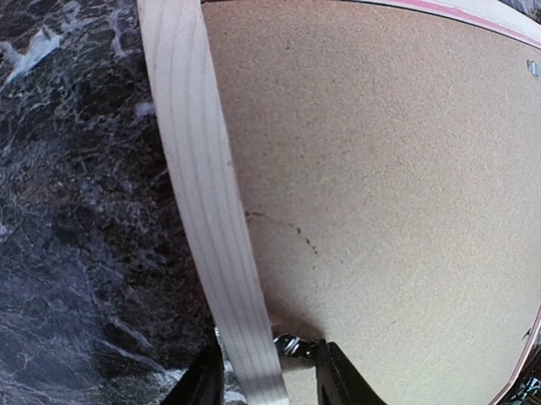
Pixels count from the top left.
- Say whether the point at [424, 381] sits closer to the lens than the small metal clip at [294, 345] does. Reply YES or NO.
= NO
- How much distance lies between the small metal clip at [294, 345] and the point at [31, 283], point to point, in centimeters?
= 9.3
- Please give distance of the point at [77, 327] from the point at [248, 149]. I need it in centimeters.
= 8.1
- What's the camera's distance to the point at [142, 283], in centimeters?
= 8.1
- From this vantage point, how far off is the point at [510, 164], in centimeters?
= 11.3
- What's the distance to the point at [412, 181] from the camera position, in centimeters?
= 9.8
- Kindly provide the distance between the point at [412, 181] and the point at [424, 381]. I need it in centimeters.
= 11.5
